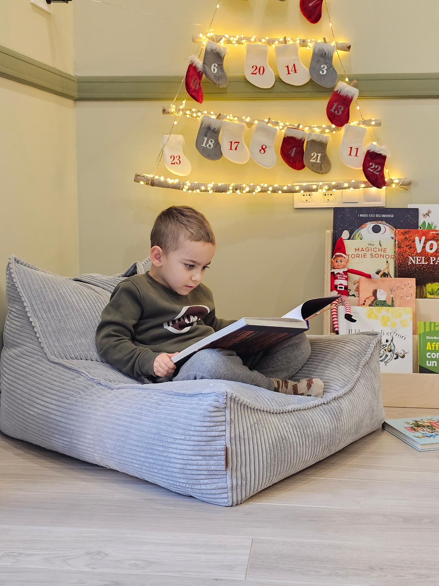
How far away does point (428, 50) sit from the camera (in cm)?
210

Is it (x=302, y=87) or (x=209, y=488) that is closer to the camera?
(x=209, y=488)

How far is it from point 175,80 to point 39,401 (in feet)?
4.53

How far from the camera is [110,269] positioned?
2277 mm

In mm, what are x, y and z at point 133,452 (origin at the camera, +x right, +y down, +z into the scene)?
(-176, 328, 1146)

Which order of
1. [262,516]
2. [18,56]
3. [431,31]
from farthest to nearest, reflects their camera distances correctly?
[431,31] > [18,56] > [262,516]

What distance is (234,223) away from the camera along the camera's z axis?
7.29 feet

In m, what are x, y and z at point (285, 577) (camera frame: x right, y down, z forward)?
(0.10, 0.42, 0.83)

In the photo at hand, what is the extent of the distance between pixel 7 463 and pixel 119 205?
1209 millimetres

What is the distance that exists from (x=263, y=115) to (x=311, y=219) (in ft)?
1.46

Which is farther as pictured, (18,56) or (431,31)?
(431,31)

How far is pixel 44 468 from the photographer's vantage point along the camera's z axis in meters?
1.27

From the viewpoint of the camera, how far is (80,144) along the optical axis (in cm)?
223

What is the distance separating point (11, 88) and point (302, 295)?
1.28 m

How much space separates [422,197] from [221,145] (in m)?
0.80

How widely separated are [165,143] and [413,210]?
3.16ft

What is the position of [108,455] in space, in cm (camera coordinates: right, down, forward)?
(-24, 35, 119)

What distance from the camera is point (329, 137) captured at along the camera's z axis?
2143mm

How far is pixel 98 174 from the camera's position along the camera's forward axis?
7.32 feet

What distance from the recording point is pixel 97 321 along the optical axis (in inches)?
61.6

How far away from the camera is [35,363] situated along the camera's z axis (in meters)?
1.43

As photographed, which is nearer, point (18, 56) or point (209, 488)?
point (209, 488)

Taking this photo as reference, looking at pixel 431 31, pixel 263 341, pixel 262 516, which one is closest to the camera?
pixel 262 516
